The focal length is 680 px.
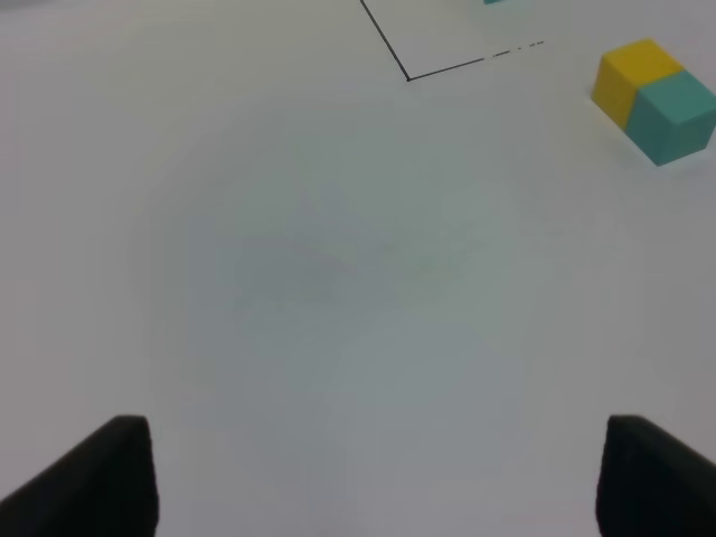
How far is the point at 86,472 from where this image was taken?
94 millimetres

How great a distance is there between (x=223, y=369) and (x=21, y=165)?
222 mm

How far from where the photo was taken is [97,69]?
52.1cm

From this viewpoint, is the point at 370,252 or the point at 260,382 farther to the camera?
the point at 370,252

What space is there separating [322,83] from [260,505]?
31.0 centimetres

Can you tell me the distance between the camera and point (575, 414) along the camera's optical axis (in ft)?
1.134

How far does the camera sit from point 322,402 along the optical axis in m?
0.354

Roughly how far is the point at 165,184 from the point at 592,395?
294 millimetres

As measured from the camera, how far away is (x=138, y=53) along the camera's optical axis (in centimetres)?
53.2

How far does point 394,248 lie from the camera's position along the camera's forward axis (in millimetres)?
412

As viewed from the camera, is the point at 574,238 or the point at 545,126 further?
the point at 545,126

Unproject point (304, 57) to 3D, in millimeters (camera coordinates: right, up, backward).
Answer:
(-46, 165, -523)

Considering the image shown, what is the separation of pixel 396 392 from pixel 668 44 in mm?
361

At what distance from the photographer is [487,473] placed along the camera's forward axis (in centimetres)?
33.0

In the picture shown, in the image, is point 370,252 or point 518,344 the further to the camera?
point 370,252

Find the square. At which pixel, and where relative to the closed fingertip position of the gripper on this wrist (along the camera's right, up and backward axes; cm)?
(412, 72), offset (3.3, 18.0, -38.6)

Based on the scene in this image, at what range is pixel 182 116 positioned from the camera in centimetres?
48.8

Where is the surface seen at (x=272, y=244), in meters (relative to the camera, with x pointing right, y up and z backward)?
(-0.057, 0.017, -0.418)
